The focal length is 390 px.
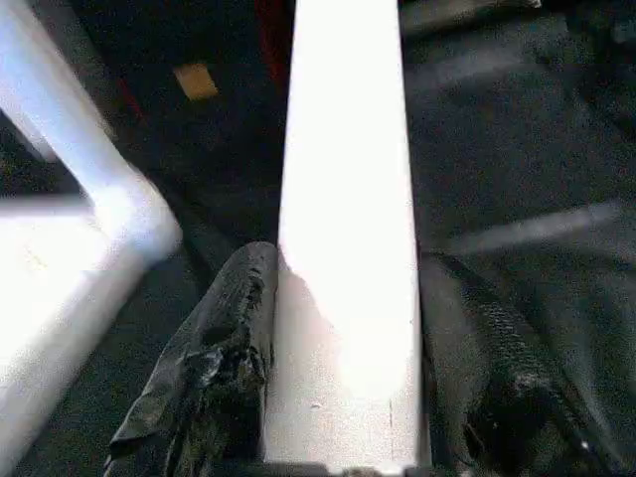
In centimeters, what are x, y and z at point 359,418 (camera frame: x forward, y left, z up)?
(8.6, -0.9, -4.0)

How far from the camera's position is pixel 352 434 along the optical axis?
0.085 meters

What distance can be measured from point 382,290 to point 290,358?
2.7 centimetres

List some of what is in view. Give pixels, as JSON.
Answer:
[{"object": "loose leg", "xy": [348, 199]}]

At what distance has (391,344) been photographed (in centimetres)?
9.1

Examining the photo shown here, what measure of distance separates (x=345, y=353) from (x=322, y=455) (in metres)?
0.022

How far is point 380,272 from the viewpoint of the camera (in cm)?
9.8

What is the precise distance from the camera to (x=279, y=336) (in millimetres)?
95

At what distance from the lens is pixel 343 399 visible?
0.288ft

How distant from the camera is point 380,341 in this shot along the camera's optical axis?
92mm

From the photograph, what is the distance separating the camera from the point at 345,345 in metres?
0.093

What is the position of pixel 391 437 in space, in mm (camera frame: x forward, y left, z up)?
(84, -16, -43)

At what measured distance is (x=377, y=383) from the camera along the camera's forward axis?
0.088m
